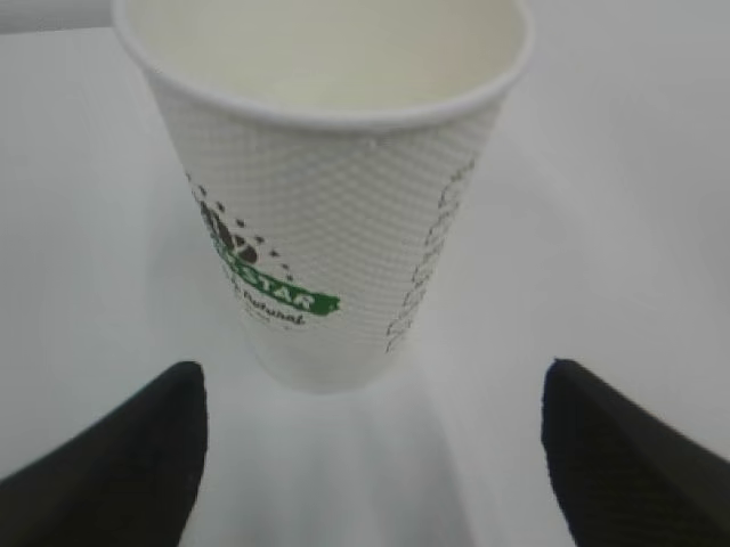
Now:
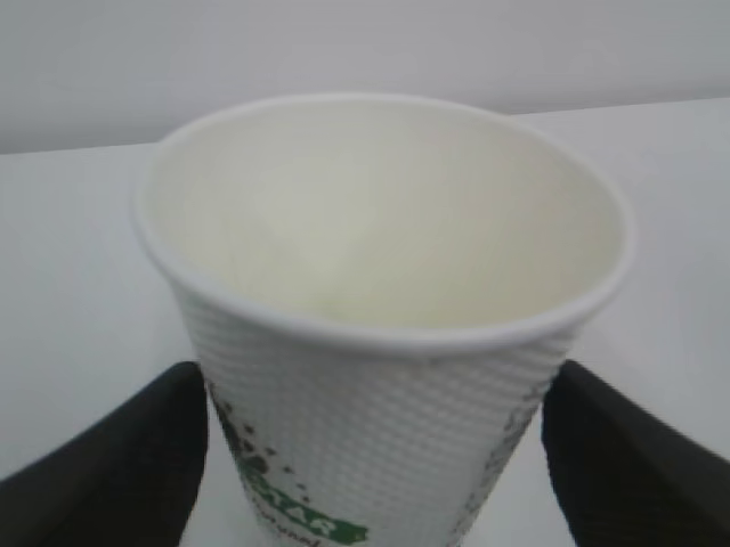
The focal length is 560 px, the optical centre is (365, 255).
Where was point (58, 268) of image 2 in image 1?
[68, 156]
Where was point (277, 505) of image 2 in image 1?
[266, 290]
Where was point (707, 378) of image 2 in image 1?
[647, 237]
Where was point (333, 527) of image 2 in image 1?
[312, 300]
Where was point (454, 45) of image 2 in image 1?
out of view
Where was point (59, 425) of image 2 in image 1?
[83, 278]
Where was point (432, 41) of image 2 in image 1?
out of view
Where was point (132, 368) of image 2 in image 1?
[142, 235]
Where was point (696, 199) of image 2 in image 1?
[657, 92]
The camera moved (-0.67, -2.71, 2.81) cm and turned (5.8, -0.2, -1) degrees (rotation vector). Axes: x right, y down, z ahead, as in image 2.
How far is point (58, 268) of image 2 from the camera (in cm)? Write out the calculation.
Same point in image 1: (68, 156)
Lens distortion: small
Without the rotation = (68, 156) rotated by (-5.8, 0.2, 1) degrees = (76, 209)
Disparity in y = 209 − 268 = -59 px
Pixels from centre = 209 − 255 = -46 px
Depth = (focal length × move down − pixels from centre × move ahead) ÷ disparity = (560 × (-2.71) − (-46) × 2.81) ÷ (-59) = (-1517.6 − (-129.26)) ÷ (-59) = -1388.34 ÷ (-59) = 23.5 cm
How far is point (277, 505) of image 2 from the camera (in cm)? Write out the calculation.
Same point in image 1: (266, 290)
Lens distortion: small
Without the rotation = (266, 290) rotated by (-5.8, 0.2, 1) degrees = (266, 346)
Disparity in y = 346 − 505 = -159 px
Pixels from centre = 346 − 255 = 91 px
Depth = (focal length × move down − pixels from centre × move ahead) ÷ disparity = (560 × (-2.71) − 91 × 2.81) ÷ (-159) = (-1517.6 − 255.71) ÷ (-159) = -1773.31 ÷ (-159) = 11.2 cm
